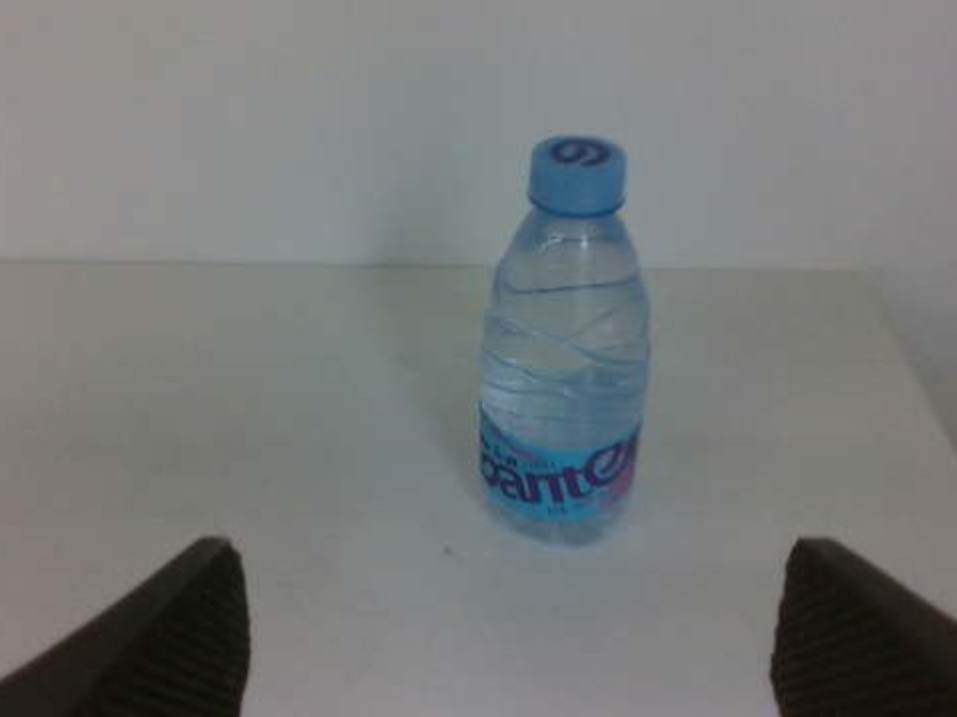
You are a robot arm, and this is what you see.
Query: The bottle is how far from the camera? (Unit: centimetres)
Result: about 31.0 centimeters
Query: lateral delta fingertips to the bottle
(Unit: centimetres)
Result: right: 2.7 centimeters
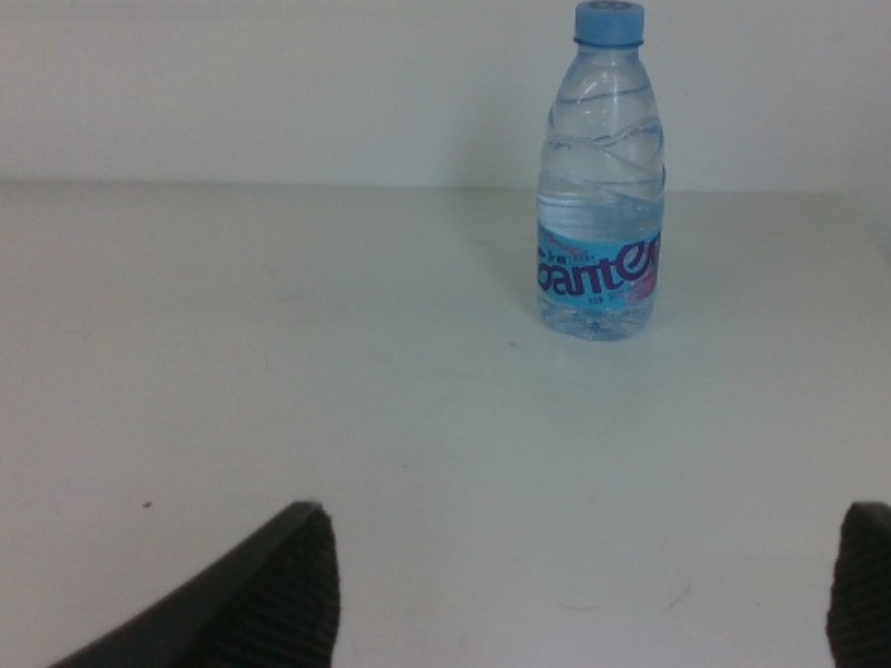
Query: The bottle is how far from the camera? (Unit: centimetres)
Result: about 40.9 centimeters
Query: lateral delta fingertips to the bottle
(Unit: centimetres)
Result: right: 2.0 centimeters
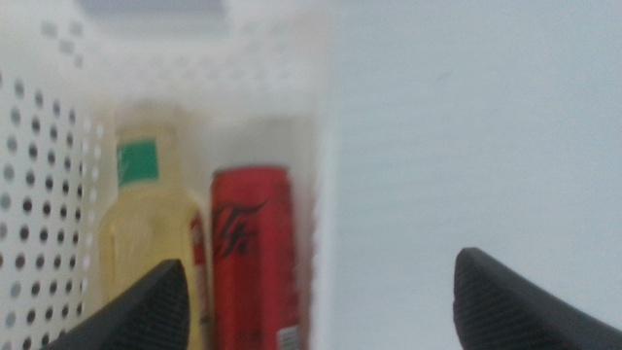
Query: The red can is how far from the camera? (Unit: centimetres)
Result: about 24.7 centimeters
Query: lateral delta fingertips to the red can
(Unit: centimetres)
Result: left: 3.4 centimeters
